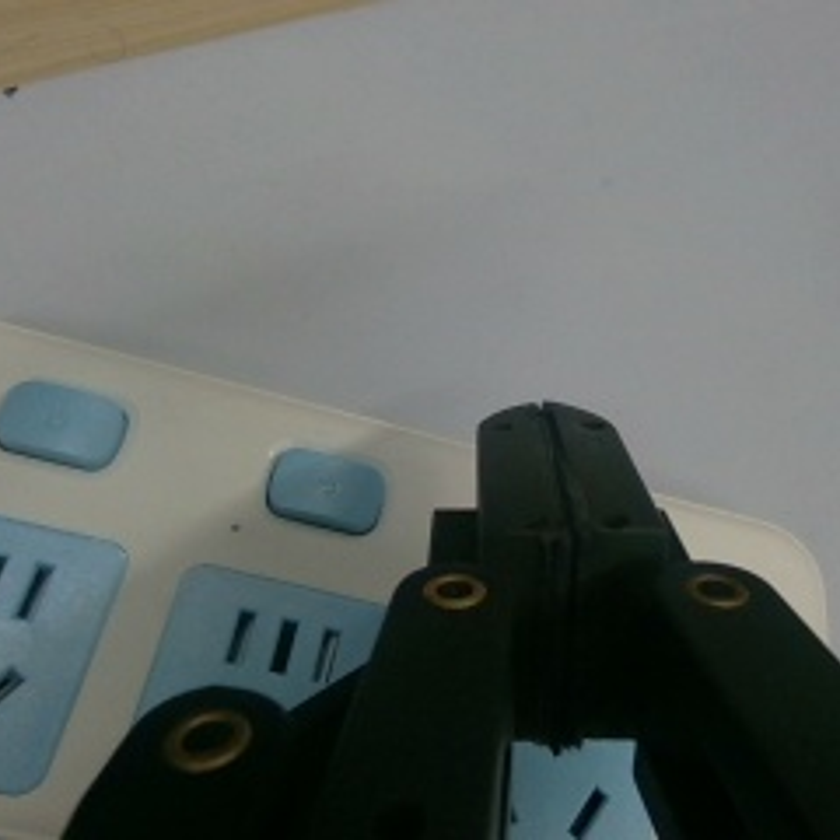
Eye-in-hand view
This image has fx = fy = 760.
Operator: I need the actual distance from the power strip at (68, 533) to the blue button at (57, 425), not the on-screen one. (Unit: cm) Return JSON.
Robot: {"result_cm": 1.7}
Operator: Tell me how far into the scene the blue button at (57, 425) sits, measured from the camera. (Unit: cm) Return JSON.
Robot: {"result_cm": 11.7}
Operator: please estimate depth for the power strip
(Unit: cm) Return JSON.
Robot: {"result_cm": 11.2}
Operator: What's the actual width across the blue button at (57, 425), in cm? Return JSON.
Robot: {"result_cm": 1.1}
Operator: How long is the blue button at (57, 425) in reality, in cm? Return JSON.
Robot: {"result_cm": 1.8}
